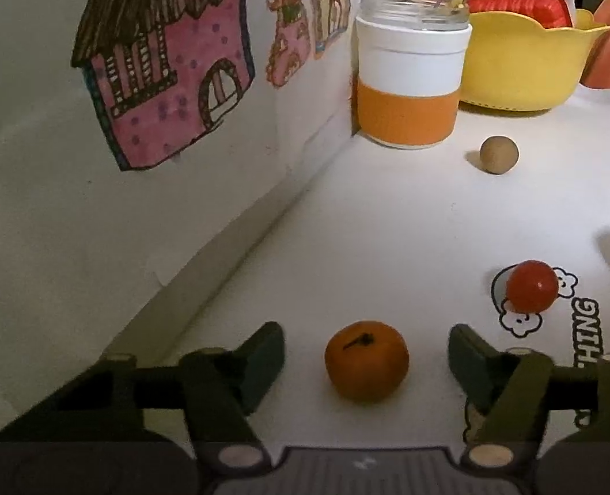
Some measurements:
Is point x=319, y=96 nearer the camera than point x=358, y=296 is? No.
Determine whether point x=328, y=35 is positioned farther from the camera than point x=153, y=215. Yes.
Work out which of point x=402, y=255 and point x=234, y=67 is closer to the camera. Point x=234, y=67.
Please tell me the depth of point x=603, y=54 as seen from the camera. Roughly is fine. Around 56 cm.
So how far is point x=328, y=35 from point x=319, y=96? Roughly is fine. Around 4 cm.
